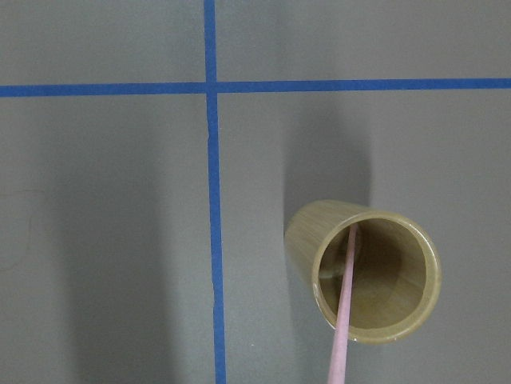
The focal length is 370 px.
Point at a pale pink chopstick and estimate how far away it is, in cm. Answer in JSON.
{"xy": [346, 314], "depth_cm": 22.5}
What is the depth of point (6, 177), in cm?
32.9
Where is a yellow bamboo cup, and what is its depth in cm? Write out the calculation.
Pixel: (397, 314)
Edges: (313, 295), (422, 231)
Apparent size = √((422 - 313)² + (295 - 231)²) = 126 px
Physical size ≈ 7.7 cm
Distance from the camera = focal length × physical size / apparent size = 370 × 7.7 / 126 = 22.6 cm
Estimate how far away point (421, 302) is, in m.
0.230
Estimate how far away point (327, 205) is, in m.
0.300
